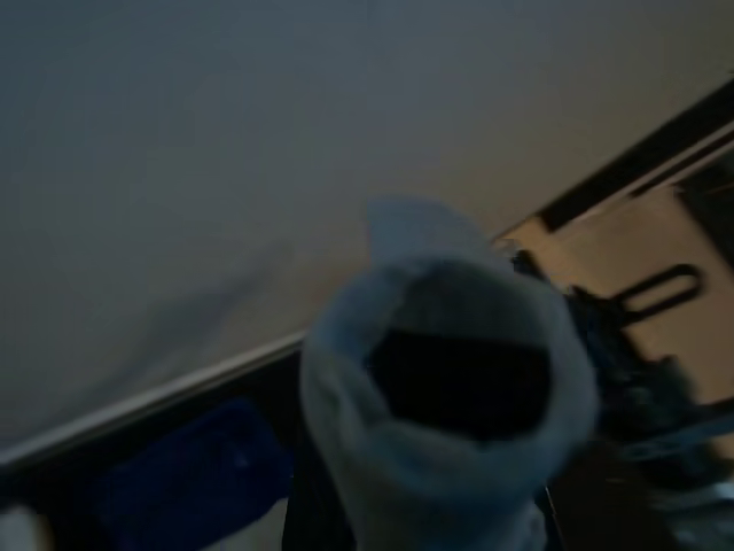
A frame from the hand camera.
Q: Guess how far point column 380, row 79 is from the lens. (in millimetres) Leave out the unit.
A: 250
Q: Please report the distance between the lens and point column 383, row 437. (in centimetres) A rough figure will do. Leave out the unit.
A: 8
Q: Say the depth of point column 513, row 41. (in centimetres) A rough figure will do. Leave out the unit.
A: 29
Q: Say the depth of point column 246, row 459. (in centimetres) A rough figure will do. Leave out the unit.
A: 71
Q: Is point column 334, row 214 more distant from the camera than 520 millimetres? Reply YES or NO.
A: NO
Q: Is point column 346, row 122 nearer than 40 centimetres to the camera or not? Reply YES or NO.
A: YES
